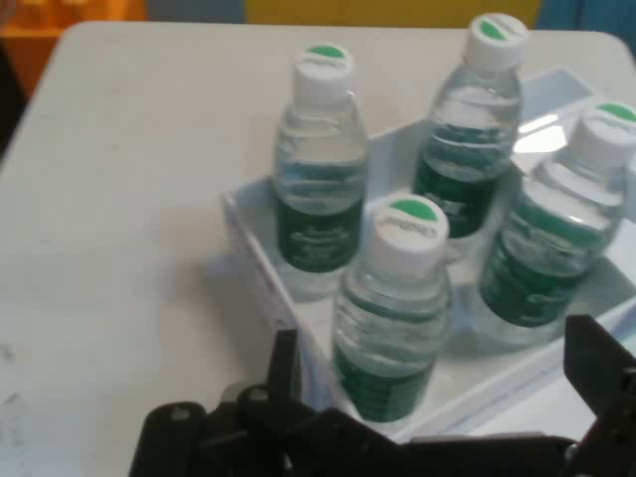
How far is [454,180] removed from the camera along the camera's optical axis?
0.39m

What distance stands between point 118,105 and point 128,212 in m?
0.13

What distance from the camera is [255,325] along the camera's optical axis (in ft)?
1.41

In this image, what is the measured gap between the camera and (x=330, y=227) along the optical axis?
0.38 meters

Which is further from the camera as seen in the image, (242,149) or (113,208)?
(242,149)

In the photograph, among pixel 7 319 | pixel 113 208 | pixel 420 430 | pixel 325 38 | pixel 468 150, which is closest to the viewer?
pixel 420 430

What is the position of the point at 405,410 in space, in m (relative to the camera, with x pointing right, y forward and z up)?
(0.050, 0.349, -0.100)

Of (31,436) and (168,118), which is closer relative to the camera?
(31,436)

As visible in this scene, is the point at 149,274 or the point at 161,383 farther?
the point at 149,274

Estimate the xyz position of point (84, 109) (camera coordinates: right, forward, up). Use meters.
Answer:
(-0.216, 0.559, 0.118)

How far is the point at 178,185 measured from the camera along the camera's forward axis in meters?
0.51

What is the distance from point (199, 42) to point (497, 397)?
464 millimetres

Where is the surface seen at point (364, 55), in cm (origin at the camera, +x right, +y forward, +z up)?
(4.7, 62.8, 19.0)

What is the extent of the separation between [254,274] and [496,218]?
0.19 metres

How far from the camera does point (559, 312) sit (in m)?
0.38

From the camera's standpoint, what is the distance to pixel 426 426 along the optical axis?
1.051ft

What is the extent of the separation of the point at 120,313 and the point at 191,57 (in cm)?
30.0

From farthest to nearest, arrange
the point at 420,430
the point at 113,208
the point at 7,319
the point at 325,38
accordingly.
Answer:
the point at 325,38, the point at 113,208, the point at 7,319, the point at 420,430

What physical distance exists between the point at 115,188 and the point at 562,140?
35.6cm

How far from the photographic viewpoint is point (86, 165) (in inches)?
20.34

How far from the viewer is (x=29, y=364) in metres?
0.41

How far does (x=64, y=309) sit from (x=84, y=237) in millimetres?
65

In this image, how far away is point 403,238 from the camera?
24.5 cm
